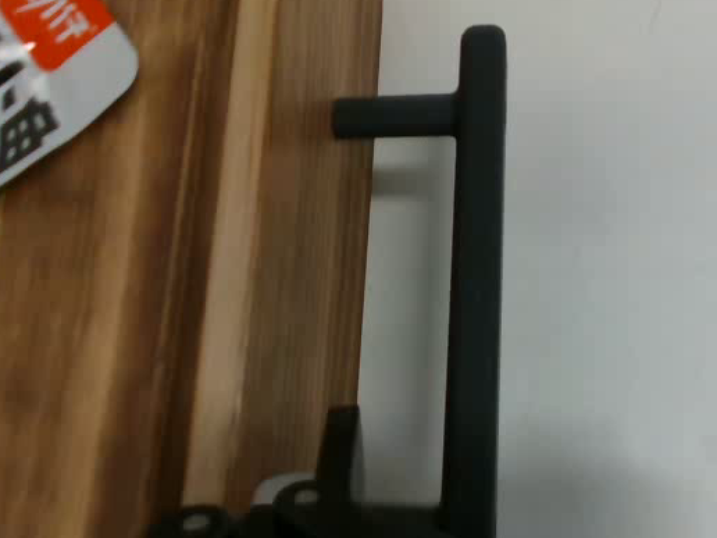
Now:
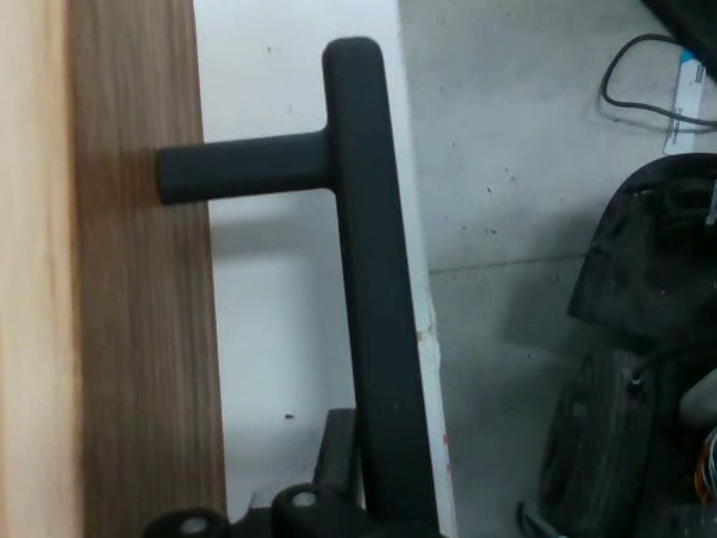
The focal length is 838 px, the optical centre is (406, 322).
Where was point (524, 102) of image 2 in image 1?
out of view
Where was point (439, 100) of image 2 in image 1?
out of view
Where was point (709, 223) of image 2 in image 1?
out of view
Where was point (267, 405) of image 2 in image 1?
out of view
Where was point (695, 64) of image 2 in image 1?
out of view
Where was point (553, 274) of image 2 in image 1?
out of view
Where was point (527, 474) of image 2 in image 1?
out of view
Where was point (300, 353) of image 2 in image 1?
out of view
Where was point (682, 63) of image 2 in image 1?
out of view
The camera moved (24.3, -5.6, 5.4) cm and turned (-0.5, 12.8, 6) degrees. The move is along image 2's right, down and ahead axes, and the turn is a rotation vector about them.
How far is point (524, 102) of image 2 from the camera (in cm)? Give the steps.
Same point in image 1: out of view, so can't triangulate
Depth ≈ 90.3 cm
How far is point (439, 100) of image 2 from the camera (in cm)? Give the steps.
Same point in image 1: out of view, so can't triangulate
Depth ≈ 90.2 cm
